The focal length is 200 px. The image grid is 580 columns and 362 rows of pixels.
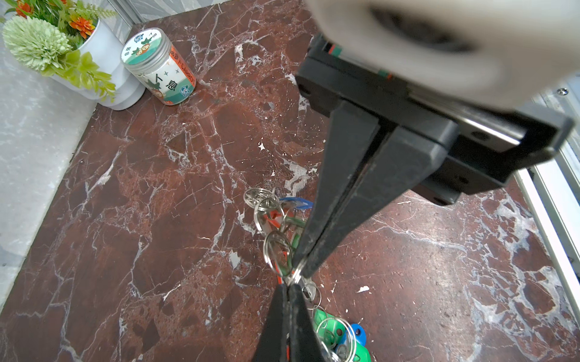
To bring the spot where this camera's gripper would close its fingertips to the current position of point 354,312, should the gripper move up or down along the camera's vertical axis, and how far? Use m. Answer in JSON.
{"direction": "down", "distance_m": 0.081}

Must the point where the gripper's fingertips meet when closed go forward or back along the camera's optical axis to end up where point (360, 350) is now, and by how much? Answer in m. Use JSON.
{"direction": "forward", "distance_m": 0.099}

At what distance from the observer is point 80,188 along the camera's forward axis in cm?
36.8

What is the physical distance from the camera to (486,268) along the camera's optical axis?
0.681ft

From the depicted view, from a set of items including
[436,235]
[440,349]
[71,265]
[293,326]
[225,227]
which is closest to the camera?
[293,326]

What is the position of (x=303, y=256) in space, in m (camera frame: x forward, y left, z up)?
(0.101, -0.007, -0.035)

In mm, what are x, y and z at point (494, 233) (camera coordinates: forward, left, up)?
(217, -219, -54)

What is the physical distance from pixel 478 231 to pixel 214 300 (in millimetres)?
310

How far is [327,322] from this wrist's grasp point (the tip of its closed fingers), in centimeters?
15.4

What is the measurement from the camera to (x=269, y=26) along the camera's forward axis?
1.408ft

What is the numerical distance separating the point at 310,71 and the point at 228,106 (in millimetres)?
309

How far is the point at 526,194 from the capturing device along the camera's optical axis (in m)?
0.22

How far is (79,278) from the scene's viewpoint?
0.30m

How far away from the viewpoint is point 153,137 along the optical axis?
1.237 feet

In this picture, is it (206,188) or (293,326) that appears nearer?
(293,326)

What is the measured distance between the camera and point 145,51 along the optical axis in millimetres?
327

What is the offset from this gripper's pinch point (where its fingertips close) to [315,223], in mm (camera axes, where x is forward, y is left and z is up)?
(2, -13, 32)

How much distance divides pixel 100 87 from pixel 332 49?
1.215 feet

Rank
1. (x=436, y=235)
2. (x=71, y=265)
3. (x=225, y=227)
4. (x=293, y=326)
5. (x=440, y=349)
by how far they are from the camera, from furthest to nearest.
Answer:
(x=71, y=265) > (x=225, y=227) > (x=436, y=235) > (x=440, y=349) > (x=293, y=326)

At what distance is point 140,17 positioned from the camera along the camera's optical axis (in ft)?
1.94

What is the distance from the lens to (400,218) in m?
0.24

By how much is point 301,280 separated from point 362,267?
0.512 ft

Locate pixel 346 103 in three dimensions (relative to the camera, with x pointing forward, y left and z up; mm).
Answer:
(86, -24, 30)

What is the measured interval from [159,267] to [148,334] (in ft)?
0.24

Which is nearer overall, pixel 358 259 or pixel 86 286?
pixel 358 259

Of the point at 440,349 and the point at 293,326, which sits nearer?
the point at 293,326

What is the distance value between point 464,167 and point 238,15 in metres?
0.55
